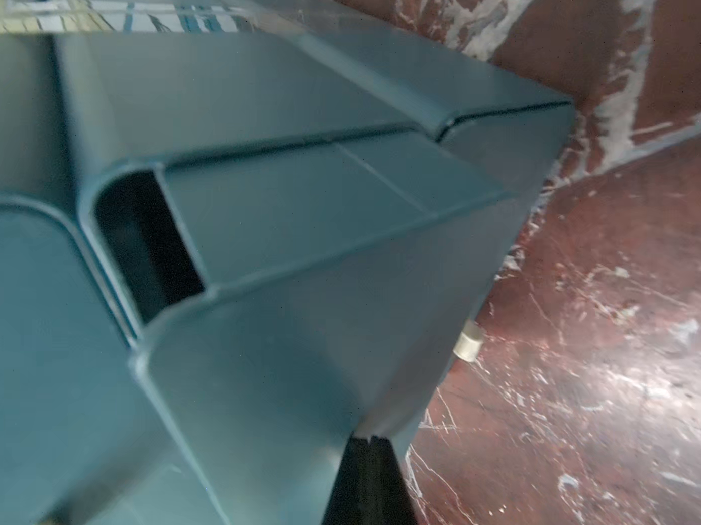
Along the viewing direction, how far away is point (311,53)?
1: 124 millimetres
2: 207 millimetres
3: 345 millimetres
Answer: 1
i need the depth for point (655,204)
1: 112 millimetres
2: 56 millimetres
Answer: 1
In the actual world, point (592,50) is how far from point (655,204)?
1: 108 millimetres
2: 77 millimetres
3: 55 millimetres
4: 151 millimetres
Answer: 3
In this picture, how far from the camera is point (463,40)?
1: 565 millimetres
2: 298 millimetres
3: 1073 millimetres
4: 157 millimetres
Answer: 4
